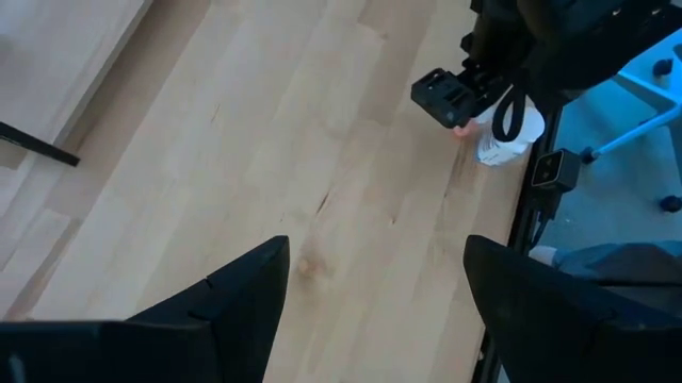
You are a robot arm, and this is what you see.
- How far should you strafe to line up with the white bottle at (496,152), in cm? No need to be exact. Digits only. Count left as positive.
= -17
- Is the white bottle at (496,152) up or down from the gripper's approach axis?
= down
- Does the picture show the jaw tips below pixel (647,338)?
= no
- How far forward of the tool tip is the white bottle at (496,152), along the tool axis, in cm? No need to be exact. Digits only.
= 32
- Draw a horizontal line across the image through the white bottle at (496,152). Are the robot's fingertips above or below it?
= below
